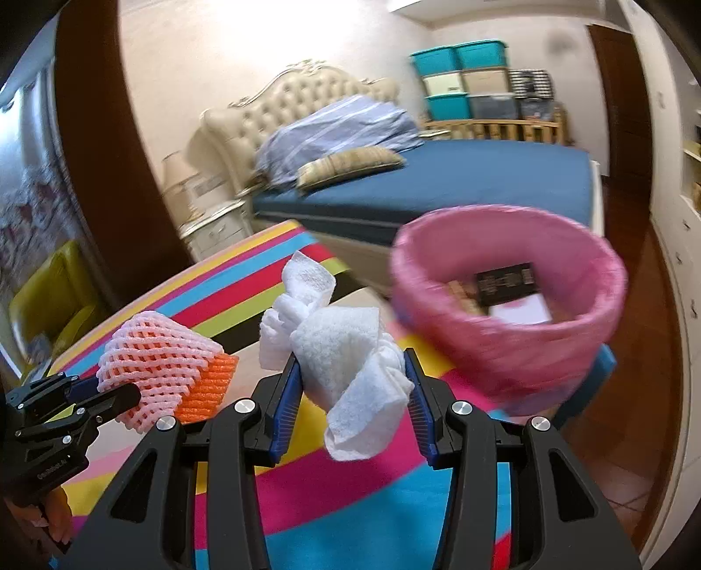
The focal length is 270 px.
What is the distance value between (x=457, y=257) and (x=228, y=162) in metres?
1.925

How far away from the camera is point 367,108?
5.575 feet

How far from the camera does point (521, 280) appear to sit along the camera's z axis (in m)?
0.292

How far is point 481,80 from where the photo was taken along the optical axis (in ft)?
6.745

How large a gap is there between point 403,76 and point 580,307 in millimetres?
3486

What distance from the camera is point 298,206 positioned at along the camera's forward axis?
1327mm

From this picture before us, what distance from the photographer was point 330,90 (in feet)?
6.305

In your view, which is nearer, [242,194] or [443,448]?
[443,448]

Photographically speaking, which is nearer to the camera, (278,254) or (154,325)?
(154,325)

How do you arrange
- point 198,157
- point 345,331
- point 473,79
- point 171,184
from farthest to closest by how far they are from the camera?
point 473,79, point 198,157, point 171,184, point 345,331

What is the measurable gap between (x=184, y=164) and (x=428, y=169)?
1.500 m

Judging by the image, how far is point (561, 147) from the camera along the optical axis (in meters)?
1.230

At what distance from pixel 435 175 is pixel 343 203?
16.22 inches

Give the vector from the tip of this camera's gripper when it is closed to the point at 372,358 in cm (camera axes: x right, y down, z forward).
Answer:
(0.6, -1.3, -3.9)

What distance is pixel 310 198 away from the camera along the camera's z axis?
1249 millimetres

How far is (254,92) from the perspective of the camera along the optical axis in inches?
64.55

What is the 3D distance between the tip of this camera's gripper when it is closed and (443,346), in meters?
0.088

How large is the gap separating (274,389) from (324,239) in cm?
121.8

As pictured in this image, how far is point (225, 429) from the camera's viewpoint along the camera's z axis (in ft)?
0.206

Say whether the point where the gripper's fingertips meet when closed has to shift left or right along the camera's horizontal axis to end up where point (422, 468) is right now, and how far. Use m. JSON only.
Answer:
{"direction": "right", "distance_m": 0.037}

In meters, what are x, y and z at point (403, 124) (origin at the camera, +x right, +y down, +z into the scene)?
(0.395, -1.289, 1.799)

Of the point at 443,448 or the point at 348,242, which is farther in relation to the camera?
the point at 348,242

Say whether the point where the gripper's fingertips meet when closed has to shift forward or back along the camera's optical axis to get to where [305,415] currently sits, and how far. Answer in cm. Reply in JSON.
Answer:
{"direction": "forward", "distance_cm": 3.9}

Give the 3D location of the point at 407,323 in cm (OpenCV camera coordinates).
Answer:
(4.4, 2.7, 21.7)

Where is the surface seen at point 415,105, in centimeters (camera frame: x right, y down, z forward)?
(76.8, -228.6, 271.6)

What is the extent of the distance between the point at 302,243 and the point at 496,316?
295mm

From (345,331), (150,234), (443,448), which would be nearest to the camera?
(443,448)
